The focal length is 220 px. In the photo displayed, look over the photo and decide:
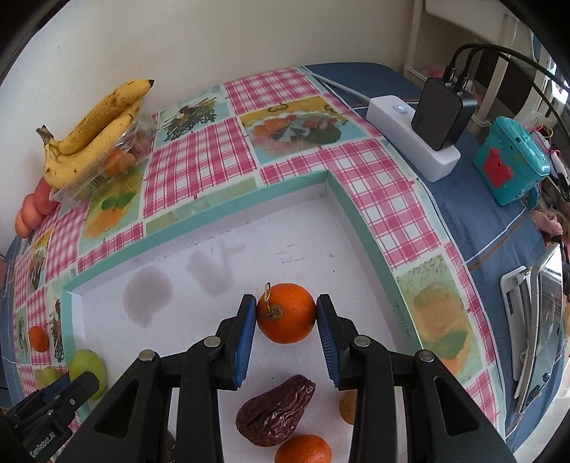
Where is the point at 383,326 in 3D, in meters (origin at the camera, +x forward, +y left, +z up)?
(0.131, -0.068, -0.056)

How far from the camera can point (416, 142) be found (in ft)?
0.55

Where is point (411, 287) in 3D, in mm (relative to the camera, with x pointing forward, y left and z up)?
(142, -95, -32)

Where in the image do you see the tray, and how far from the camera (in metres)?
(249,249), 0.162 metres

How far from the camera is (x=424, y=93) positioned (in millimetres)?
128

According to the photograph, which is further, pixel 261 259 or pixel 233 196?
pixel 233 196

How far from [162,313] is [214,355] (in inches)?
4.32

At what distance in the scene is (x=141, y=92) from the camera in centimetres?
17.8

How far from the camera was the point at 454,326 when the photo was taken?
0.12 meters

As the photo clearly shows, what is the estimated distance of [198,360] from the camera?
0.06m

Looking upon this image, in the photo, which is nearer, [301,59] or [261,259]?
[261,259]

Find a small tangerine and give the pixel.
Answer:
(303,451)

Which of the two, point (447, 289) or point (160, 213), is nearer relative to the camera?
point (447, 289)

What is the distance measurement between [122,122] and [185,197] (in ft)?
0.52

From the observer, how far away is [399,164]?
0.18 metres

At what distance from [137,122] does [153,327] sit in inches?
9.06

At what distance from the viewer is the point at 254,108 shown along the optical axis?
0.25 metres

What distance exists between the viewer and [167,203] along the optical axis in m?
0.19

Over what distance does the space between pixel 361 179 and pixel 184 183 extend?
16.5cm

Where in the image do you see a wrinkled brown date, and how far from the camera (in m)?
(276, 415), 0.094 m
